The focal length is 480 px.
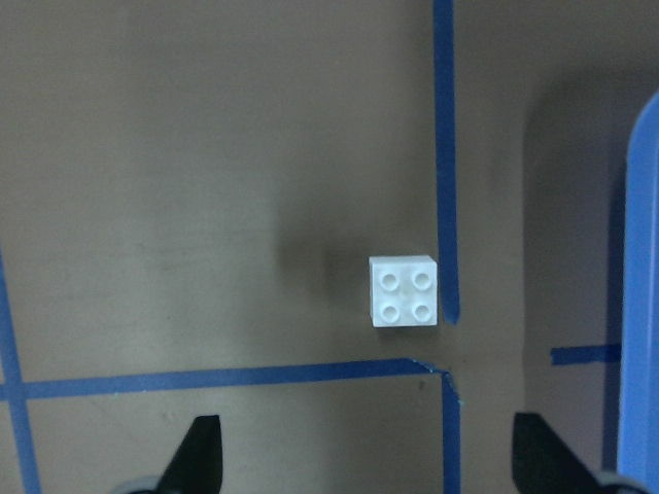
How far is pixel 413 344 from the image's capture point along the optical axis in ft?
0.831

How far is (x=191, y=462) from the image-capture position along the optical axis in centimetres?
11.7

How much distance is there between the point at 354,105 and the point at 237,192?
7.3 cm

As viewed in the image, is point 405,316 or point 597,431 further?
point 597,431

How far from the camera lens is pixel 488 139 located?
23.5 cm

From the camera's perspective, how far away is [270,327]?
0.251 meters

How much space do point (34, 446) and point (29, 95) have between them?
18.7 cm

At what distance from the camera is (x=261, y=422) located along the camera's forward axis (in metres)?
0.260

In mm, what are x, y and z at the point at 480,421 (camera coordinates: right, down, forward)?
(80, 96, 261)

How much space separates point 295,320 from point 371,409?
65mm

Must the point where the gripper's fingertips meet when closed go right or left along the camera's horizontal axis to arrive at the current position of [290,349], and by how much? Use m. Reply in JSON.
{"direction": "left", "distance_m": 0.035}

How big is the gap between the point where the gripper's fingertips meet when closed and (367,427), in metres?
0.109

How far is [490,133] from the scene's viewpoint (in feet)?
0.770

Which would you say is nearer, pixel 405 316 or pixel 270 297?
pixel 405 316

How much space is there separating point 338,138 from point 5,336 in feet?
0.666

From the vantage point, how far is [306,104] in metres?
0.232

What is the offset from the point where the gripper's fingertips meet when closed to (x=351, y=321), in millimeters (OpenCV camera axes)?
(-3, -19, 91)

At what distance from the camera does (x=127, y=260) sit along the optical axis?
0.244m

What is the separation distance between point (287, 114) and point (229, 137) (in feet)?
0.102

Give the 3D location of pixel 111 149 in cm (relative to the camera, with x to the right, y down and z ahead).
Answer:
(-11.0, -4.8, 23.5)

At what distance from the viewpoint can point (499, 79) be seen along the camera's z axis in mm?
231

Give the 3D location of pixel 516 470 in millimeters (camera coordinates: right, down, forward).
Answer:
(55, 68, 143)

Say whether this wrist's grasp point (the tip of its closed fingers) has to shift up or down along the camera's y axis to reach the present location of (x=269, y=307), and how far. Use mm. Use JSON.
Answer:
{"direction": "up", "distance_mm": 26}

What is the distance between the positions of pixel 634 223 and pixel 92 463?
310 millimetres
